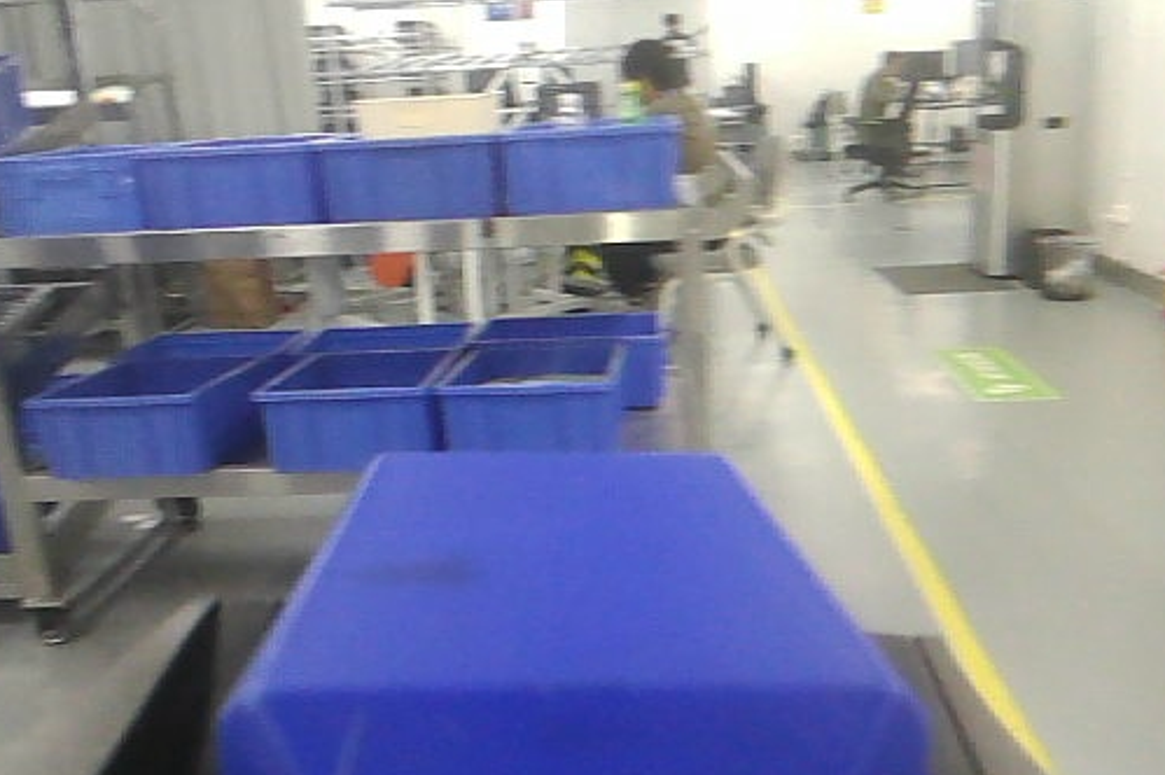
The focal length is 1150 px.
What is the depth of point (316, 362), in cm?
253.2
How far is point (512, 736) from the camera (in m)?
0.069
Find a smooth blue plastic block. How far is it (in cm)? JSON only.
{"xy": [566, 736], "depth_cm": 6.9}
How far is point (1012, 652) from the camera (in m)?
2.261
